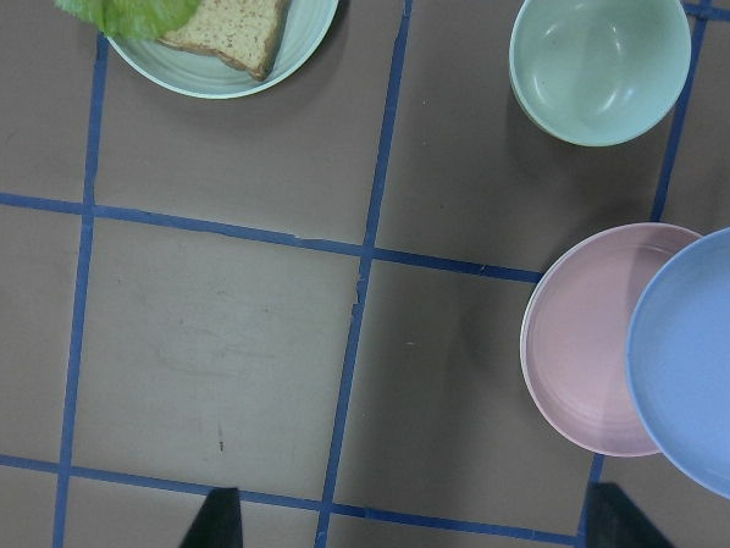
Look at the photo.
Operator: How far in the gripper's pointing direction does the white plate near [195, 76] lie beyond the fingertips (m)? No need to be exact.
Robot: Approximately 0.33 metres.
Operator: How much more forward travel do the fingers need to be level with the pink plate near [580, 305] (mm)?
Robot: The pink plate near [580, 305]: 336 millimetres.
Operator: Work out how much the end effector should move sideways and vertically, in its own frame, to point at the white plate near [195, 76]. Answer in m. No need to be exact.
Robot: Shift 0.15 metres left and 0.20 metres up.
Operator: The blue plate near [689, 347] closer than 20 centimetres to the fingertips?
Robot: No.
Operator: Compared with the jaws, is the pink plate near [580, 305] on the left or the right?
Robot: right
